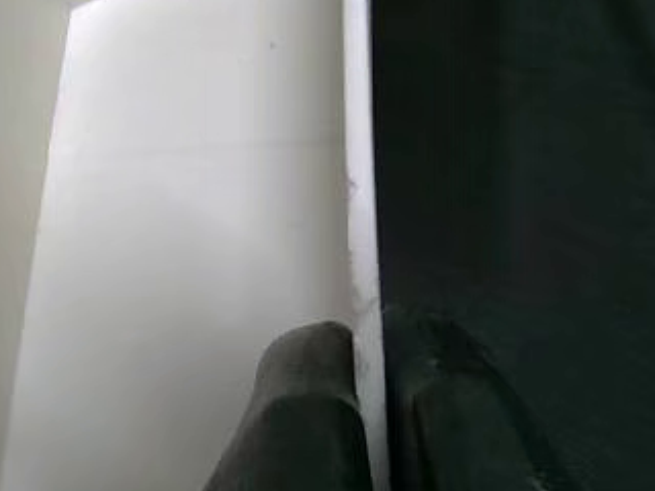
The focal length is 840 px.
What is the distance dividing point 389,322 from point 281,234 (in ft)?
0.272

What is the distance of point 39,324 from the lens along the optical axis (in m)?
0.161

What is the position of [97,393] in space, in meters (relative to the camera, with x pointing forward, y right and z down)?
(0.153, -0.043, 0.028)

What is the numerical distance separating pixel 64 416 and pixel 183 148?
0.061m

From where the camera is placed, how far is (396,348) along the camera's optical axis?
0.256 ft

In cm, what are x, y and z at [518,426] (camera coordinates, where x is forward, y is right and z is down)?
(6.7, 1.6, 1.5)

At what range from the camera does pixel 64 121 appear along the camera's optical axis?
18.5cm

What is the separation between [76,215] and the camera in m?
0.172

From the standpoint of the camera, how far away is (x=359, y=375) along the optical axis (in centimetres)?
7.8

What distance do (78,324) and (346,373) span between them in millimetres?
97

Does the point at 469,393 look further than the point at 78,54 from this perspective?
No

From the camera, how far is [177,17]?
0.197 meters

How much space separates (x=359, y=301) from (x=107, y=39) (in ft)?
0.439

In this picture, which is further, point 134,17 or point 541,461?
point 134,17

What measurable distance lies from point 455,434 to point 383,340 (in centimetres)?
1.6

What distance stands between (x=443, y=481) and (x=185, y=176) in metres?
0.121

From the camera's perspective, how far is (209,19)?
0.640 feet

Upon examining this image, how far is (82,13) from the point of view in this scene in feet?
0.665

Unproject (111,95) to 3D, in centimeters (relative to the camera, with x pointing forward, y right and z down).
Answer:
(18.7, -4.9, -3.4)

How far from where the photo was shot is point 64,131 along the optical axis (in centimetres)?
18.3
